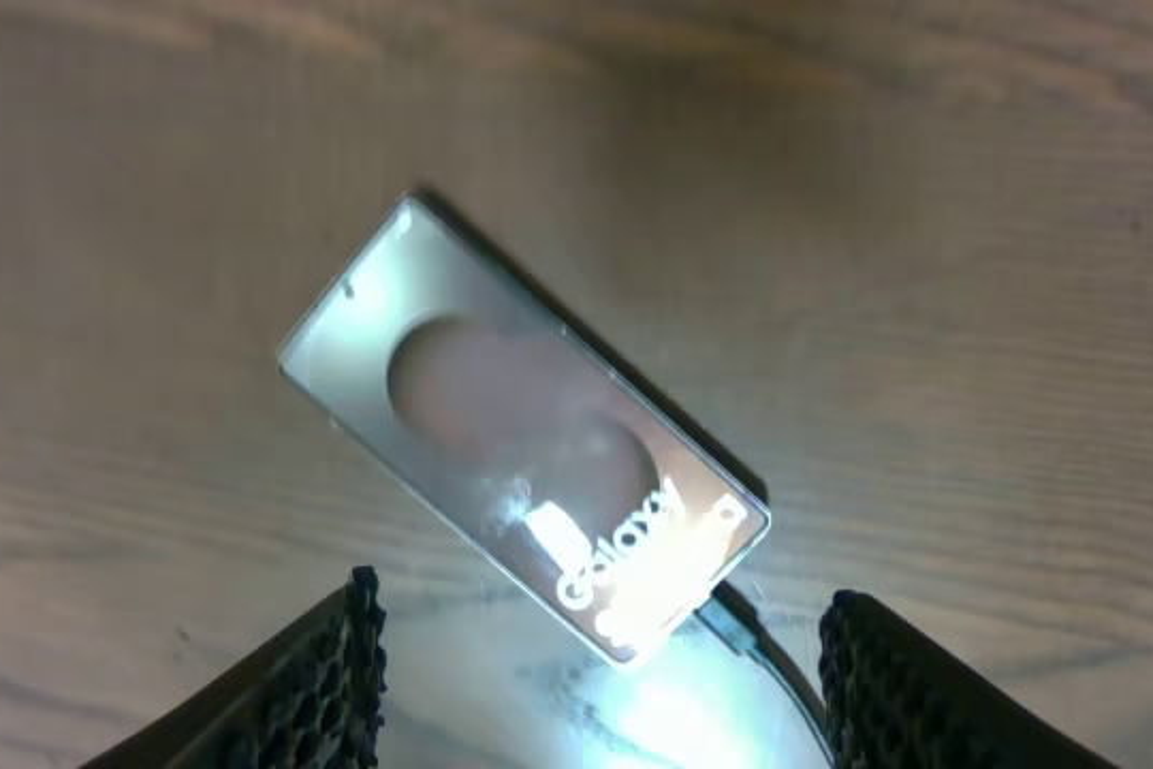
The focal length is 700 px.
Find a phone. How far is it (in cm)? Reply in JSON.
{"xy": [571, 473], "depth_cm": 23.4}
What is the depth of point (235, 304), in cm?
24.1
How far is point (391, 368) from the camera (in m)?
0.232
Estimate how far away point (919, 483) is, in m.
0.239
